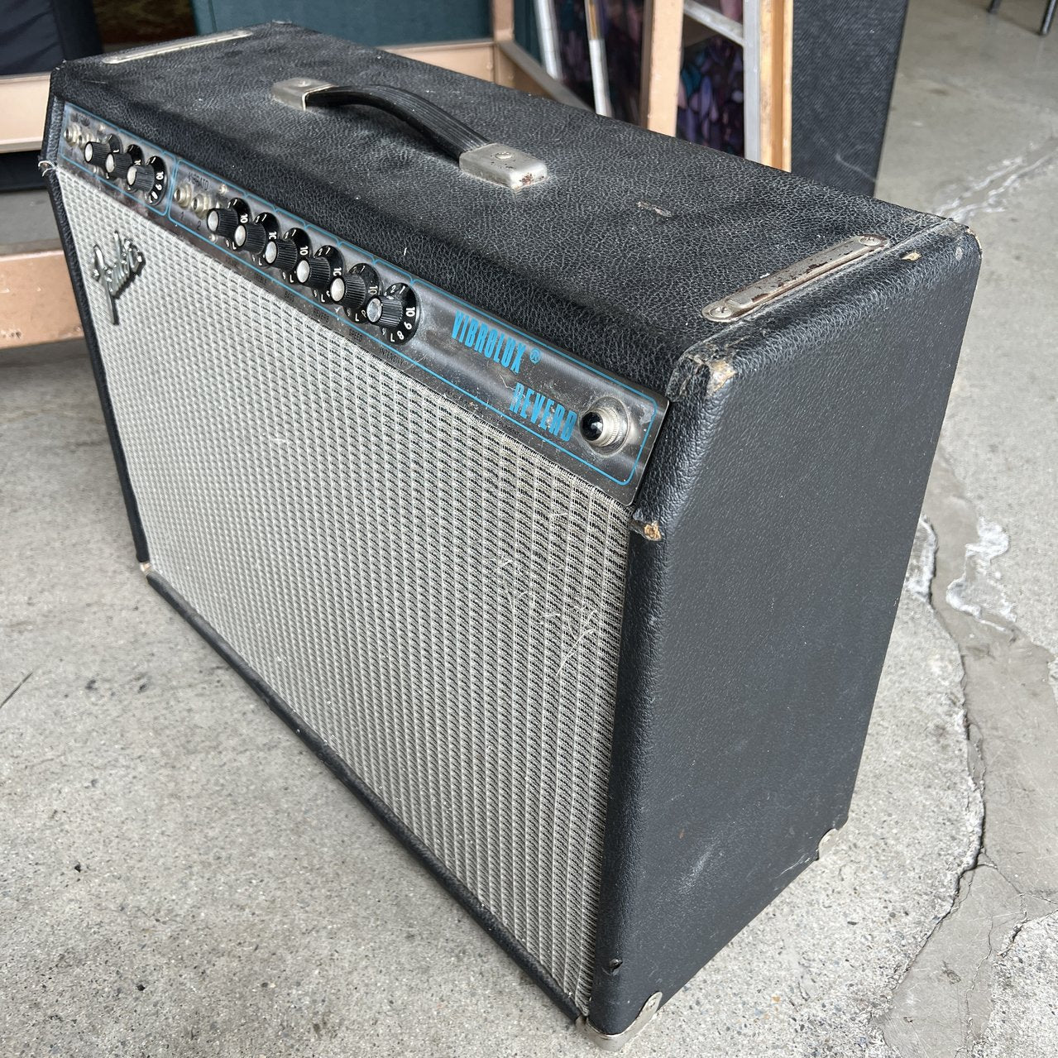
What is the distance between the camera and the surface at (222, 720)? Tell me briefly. It's about 142.5 centimetres away.
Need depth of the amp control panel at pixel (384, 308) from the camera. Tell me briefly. About 100.0 centimetres.
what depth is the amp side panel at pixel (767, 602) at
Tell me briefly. About 98.7 centimetres.
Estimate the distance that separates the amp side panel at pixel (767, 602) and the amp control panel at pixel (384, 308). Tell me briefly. I'd say 28.5 centimetres.
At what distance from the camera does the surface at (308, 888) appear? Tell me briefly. Depth: 127.2 centimetres.
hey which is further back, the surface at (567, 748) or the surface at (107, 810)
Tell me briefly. The surface at (107, 810), by depth.
